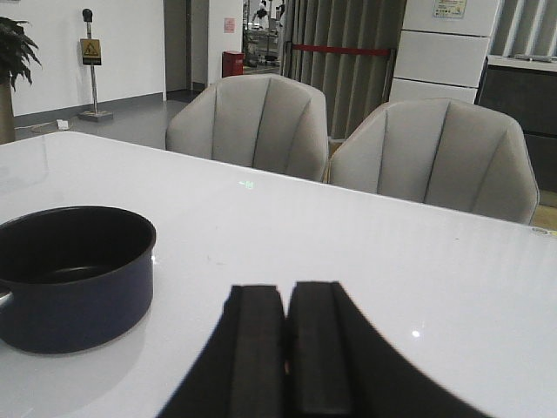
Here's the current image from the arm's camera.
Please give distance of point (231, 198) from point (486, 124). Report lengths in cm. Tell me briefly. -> Close to 68.8 cm.
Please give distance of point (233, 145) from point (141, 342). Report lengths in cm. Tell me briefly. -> Close to 92.0 cm.
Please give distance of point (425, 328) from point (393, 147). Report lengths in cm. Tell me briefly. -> Close to 72.0 cm.
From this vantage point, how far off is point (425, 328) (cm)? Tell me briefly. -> Depth: 50.3 cm.
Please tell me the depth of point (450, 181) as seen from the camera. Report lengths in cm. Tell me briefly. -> Maybe 110.7 cm.
